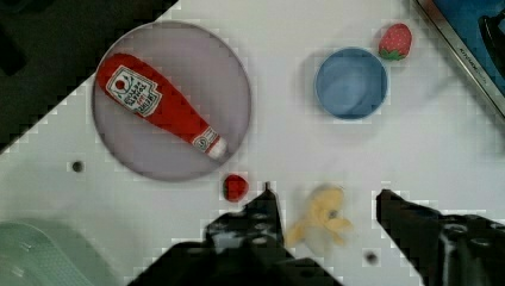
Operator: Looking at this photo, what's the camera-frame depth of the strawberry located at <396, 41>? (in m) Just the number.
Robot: 0.564
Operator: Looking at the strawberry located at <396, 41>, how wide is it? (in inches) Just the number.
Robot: 1.9
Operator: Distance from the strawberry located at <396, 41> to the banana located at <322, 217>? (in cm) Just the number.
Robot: 29.9
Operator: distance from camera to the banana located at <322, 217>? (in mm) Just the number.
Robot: 595
